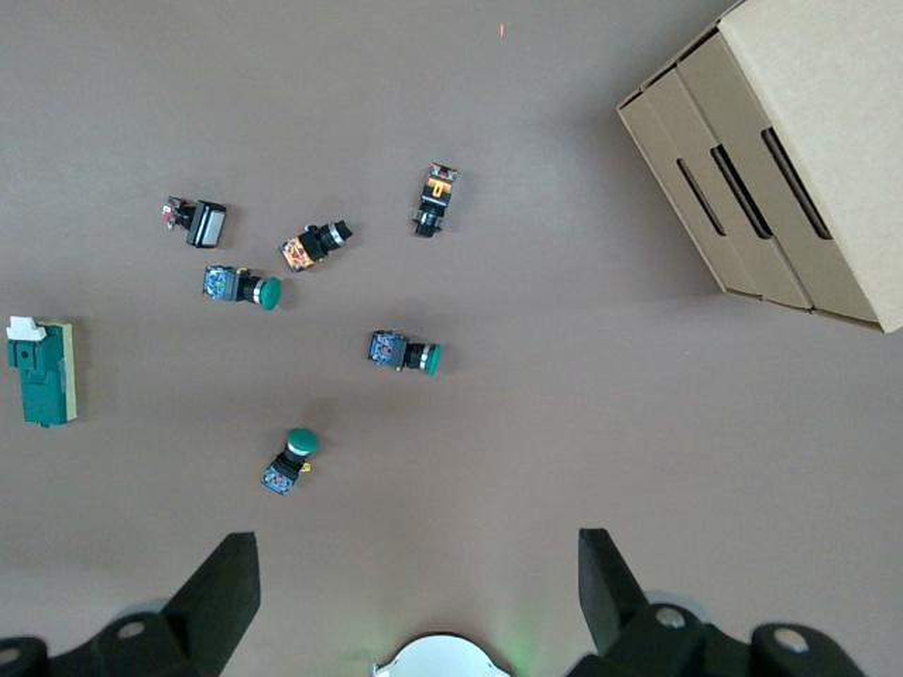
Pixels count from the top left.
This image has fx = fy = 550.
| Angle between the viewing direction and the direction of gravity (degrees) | 11 |
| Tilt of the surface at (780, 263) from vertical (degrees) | 0 |
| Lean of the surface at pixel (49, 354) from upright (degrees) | 15 |
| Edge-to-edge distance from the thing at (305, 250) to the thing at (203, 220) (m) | 0.07 |
